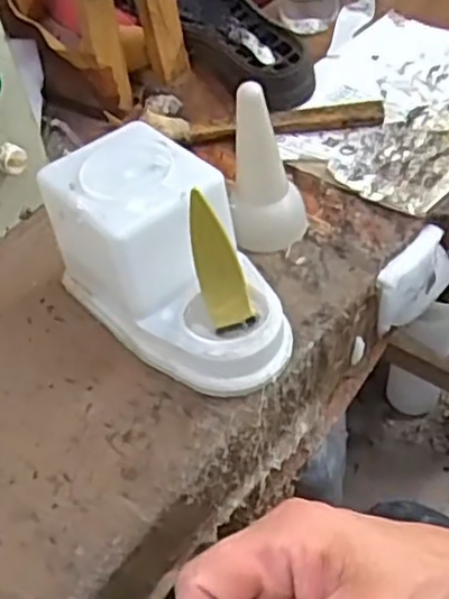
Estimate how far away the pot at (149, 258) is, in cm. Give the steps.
Opposite edges: (107, 133), (229, 397)
Actual span: about 21.6 cm
Apparent span = sqrt((229 - 107)^2 + (397 - 133)^2) = 291 px
Focal length: about 770 px
Depth = focal length * actual span / apparent span = 770 * 21.6 / 291 = 57.2 cm
